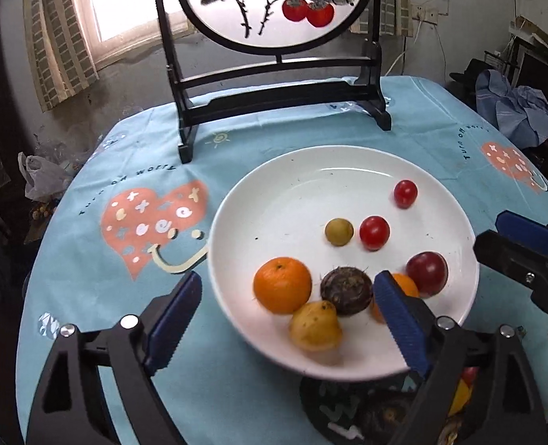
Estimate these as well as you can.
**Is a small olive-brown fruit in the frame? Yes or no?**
Yes.

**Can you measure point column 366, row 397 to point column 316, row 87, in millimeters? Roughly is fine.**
About 437 mm.

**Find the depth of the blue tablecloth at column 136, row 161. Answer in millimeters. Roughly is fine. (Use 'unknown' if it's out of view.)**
About 370 mm.

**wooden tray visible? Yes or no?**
No.

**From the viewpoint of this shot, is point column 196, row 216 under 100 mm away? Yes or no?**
No.

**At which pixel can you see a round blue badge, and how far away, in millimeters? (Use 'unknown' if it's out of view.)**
unknown

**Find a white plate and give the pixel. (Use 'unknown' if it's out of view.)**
column 286, row 201

